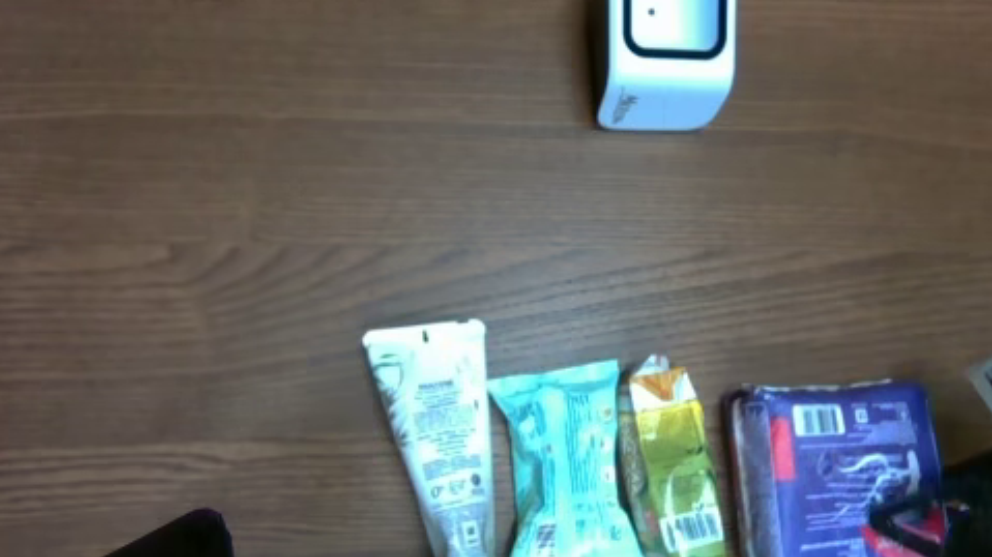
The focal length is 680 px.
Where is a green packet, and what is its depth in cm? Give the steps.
Position in the image: (661, 415)
Edge pixels: (625, 483), (710, 466)
Span in the image = √((710 - 625)² + (483 - 466)²) = 87 px
True span ≈ 5.4 cm
Distance = focal length × true span / span in the image = 680 × 5.4 / 87 = 42.2 cm
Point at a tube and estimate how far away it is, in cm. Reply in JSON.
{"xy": [427, 359], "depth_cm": 41.4}
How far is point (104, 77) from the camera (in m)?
0.432
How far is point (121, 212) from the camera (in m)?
0.418
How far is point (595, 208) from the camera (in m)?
0.483
